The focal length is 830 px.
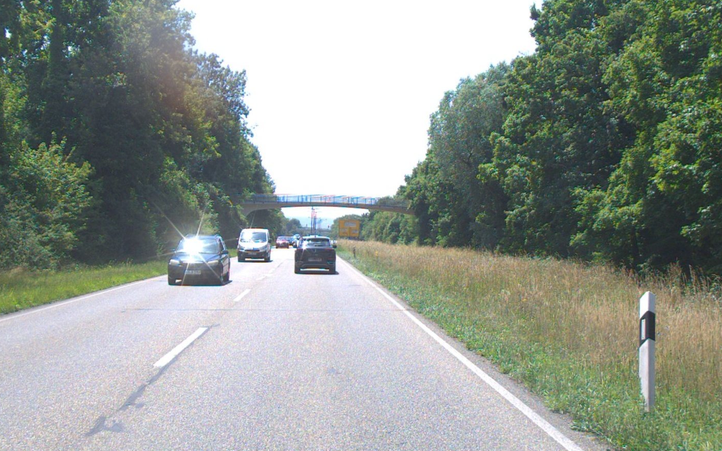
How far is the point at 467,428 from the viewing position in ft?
22.3

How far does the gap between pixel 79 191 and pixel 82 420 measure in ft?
112

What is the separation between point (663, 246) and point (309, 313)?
30120mm

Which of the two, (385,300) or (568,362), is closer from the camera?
(568,362)

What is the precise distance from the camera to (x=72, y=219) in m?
34.2

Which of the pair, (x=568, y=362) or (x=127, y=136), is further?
(x=127, y=136)

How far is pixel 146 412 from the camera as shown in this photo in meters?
7.10

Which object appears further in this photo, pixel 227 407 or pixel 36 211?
pixel 36 211

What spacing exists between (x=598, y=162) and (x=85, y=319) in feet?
107

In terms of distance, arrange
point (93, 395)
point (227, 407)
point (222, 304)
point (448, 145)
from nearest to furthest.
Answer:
point (227, 407) → point (93, 395) → point (222, 304) → point (448, 145)

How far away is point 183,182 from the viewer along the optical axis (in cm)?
7273

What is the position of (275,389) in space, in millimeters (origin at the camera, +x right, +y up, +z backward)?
(-877, -1602, -8485)

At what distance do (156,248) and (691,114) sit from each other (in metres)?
35.3

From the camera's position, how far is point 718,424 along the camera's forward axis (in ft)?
22.7

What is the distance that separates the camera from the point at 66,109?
45192 mm

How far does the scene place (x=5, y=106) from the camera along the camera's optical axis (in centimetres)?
3634

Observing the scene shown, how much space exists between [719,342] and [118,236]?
124ft

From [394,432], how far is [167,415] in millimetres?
1979

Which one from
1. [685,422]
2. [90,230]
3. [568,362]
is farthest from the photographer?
[90,230]

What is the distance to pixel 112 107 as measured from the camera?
142ft

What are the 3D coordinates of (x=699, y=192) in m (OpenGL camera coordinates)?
(10.18, 0.95, -25.35)

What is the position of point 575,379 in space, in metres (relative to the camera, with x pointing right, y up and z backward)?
(2.15, -1.47, -8.36)

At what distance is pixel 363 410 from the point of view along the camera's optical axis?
7340 millimetres
